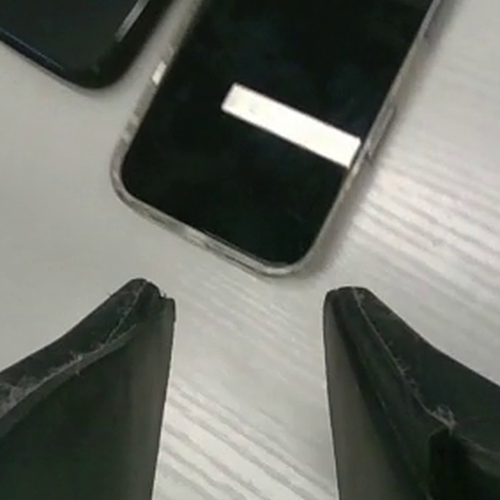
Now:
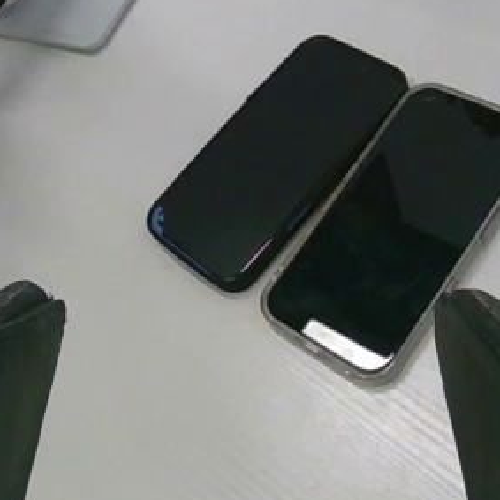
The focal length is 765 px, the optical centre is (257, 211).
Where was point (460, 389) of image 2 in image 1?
on the gripper
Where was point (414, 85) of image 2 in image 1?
out of view
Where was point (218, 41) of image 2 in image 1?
out of view
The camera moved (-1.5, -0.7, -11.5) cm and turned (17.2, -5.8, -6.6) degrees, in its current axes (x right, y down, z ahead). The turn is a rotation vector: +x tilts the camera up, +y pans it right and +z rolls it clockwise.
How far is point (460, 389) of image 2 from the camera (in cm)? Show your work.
In image 1: it moves with the camera, so can't triangulate
Depth by eye ≈ 13.3 cm
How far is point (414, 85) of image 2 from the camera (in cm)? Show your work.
In image 1: out of view, so can't triangulate
Depth by eye ≈ 41.1 cm
